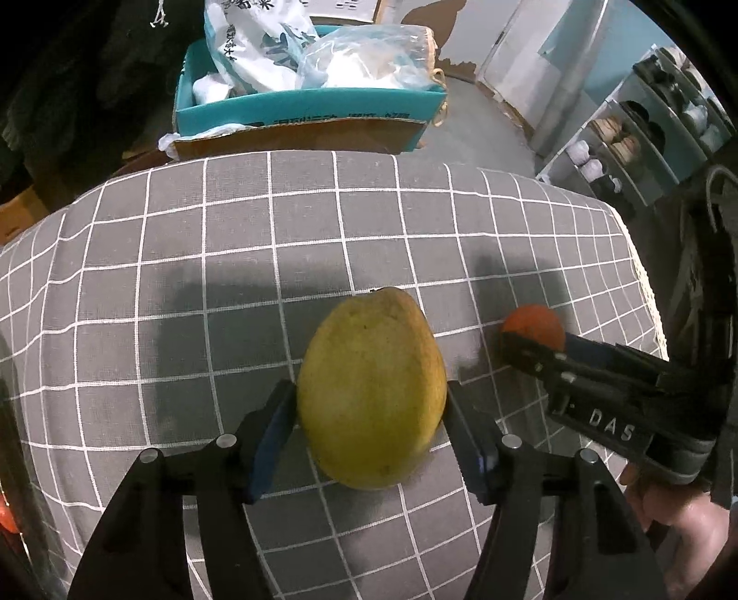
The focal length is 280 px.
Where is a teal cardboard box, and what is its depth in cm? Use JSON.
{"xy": [326, 103], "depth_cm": 25.7}
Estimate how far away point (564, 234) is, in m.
0.221
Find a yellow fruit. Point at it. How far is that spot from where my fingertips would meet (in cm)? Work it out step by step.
Where the fingertips would meet: pixel (366, 385), depth ~ 13.1 cm
Yellow fruit: pixel (372, 374), depth ~ 8.7 cm
Ahead = object depth - fingertip depth = 8.7 - 13.1 = -4.4 cm
Right of the fingertips ~ 0.2 cm
Down from the fingertips ~ -1.5 cm
Total distance = sqrt(ahead**2 + right**2 + down**2) = sqrt((-4.4)**2 + 0.2**2 + (-1.5)**2) = 4.7 cm
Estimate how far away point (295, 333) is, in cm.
14.2
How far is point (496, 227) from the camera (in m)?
0.197
